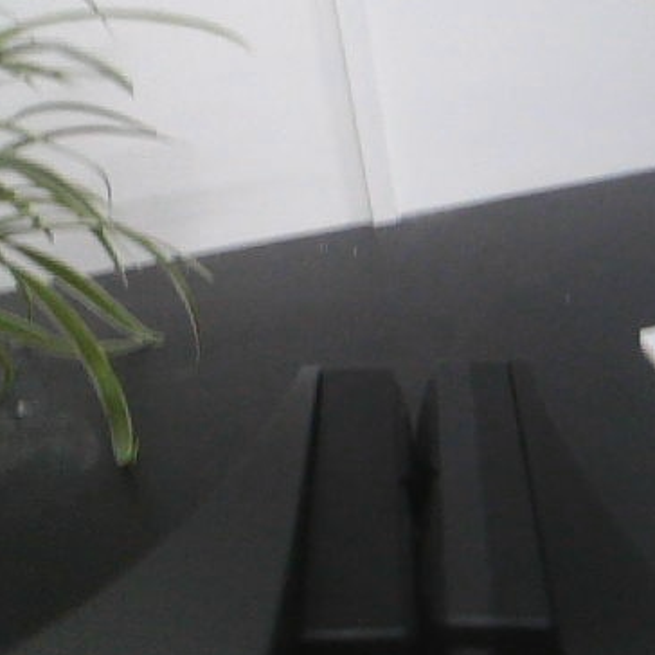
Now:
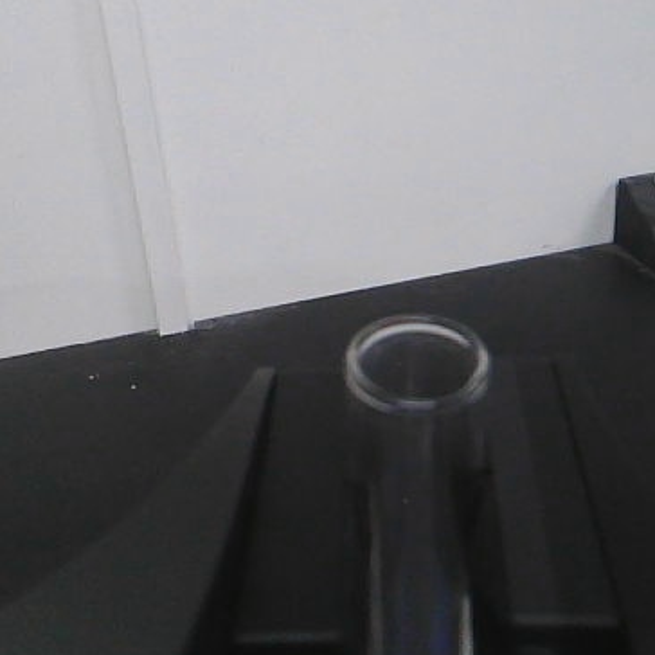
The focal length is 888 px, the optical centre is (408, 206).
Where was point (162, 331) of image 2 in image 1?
[376, 219]
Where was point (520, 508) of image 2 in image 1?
on the gripper
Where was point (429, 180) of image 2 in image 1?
[601, 84]
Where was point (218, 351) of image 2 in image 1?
[423, 228]
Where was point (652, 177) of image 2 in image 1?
out of view
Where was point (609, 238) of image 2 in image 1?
out of view
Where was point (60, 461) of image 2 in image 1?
[303, 290]
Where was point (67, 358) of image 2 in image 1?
[301, 239]
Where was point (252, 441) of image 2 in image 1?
on the gripper
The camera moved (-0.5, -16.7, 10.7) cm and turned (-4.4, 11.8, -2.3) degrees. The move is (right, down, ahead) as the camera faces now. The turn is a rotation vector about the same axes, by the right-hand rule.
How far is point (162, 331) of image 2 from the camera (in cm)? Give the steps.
Same point in image 1: (376, 219)
Lens distortion: small
Corrected for the turn = (376, 219) rotated by (4.4, -11.8, 2.3) degrees = (189, 145)
Parallax in y = 145 − 331 = -186 px
Pixels from centre = 145 − 206 = -61 px
Depth = (focal length × move down − pixels from centre × move ahead) ÷ parallax = (888 × (-16.7) − (-61) × 10.7) ÷ (-186) = (-14829.6 − (-652.7)) ÷ (-186) = -14176.9 ÷ (-186) = 76.2 cm
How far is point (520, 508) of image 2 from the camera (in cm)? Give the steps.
Same point in image 1: it moves with the camera, so can't triangulate
Depth ≈ 8.9 cm
